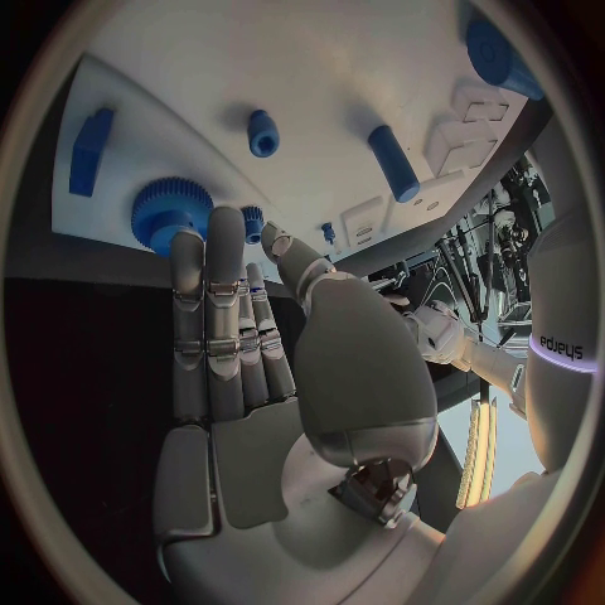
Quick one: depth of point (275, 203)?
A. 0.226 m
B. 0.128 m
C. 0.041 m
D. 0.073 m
B
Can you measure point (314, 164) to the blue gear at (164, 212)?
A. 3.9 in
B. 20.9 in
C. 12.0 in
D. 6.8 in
A
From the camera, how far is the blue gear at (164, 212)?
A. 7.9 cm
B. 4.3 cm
A
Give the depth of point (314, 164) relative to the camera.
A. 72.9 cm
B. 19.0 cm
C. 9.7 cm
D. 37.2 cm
C
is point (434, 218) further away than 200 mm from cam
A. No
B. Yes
B
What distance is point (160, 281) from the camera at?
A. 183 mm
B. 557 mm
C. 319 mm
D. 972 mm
A
